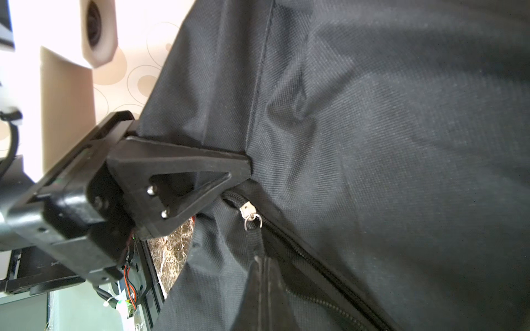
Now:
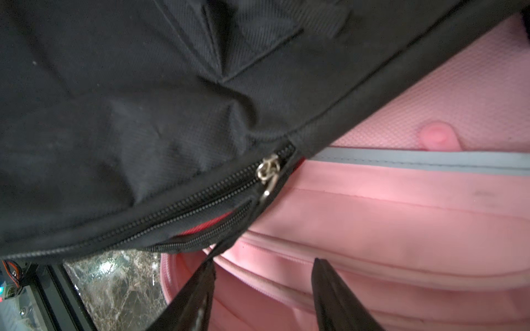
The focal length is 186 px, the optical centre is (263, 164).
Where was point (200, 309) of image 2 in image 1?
on the gripper
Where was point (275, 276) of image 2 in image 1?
out of view
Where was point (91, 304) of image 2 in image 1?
out of view
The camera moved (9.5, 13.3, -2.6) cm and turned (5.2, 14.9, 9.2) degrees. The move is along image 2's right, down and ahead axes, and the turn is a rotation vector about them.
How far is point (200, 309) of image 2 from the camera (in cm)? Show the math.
Same point in image 1: it moves with the camera, so can't triangulate
Depth ≈ 7.7 cm
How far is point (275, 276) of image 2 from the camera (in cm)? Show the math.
Same point in image 1: out of view, so can't triangulate
Depth ≈ 12.0 cm
